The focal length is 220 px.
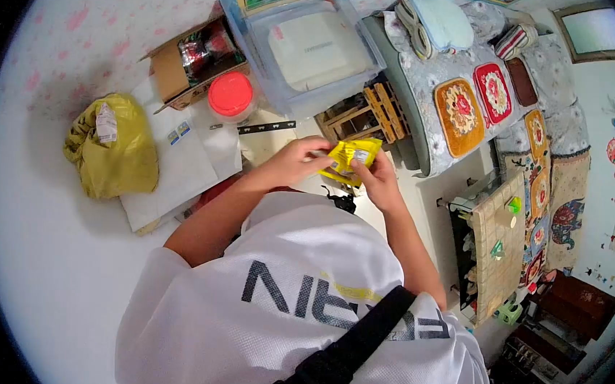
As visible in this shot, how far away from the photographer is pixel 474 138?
3.112 ft

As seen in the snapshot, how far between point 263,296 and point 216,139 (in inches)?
24.32

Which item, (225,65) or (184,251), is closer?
(184,251)

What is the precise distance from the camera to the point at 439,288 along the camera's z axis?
1.112 feet

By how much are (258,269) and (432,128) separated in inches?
40.27

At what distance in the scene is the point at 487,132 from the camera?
990 mm

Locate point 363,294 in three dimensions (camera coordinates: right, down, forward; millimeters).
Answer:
(58, 109, 214)

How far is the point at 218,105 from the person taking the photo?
1.630 feet

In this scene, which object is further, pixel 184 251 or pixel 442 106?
pixel 442 106

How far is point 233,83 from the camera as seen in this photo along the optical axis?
49.4 cm

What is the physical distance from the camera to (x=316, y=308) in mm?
184

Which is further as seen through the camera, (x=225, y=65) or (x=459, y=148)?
(x=459, y=148)

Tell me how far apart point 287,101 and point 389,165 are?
0.32 metres

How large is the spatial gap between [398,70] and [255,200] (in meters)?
0.91

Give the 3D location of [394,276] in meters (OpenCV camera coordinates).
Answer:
(0.111, 0.110, 0.257)

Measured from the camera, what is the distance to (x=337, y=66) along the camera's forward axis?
25.48 inches

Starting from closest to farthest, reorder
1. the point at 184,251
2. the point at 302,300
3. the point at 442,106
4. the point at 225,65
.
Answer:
the point at 302,300 → the point at 184,251 → the point at 225,65 → the point at 442,106

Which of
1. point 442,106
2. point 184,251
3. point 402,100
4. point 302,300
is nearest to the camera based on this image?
point 302,300

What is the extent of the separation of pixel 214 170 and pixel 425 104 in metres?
0.94

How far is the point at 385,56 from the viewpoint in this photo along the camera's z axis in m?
0.87

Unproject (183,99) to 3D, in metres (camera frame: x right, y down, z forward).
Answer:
(-0.390, -0.282, 0.571)

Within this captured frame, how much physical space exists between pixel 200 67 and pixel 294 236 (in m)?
0.62

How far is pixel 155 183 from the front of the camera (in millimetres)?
655
